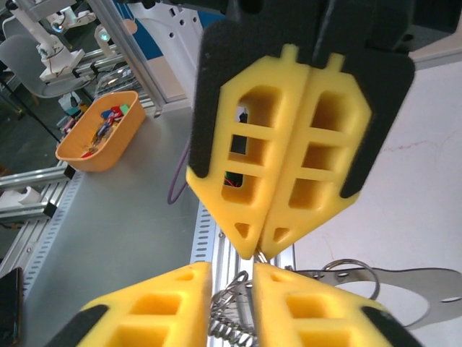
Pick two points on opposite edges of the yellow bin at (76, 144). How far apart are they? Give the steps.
Actual span ≈ 25.2 cm
Edges: (76, 169), (135, 92)
Span in pixels = √((135 - 76)² + (169 - 92)²) = 97 px
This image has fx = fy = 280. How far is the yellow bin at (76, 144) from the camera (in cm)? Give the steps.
Distance from the camera = focal length · actual span / span in pixels = 280 · 25.2 / 97 = 72.7 cm
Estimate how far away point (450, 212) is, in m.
0.40
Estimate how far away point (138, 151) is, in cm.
70.7
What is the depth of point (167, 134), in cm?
71.0
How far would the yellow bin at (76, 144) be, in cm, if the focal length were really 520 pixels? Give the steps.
Distance from the camera = focal length · actual span / span in pixels = 520 · 25.2 / 97 = 135.1 cm
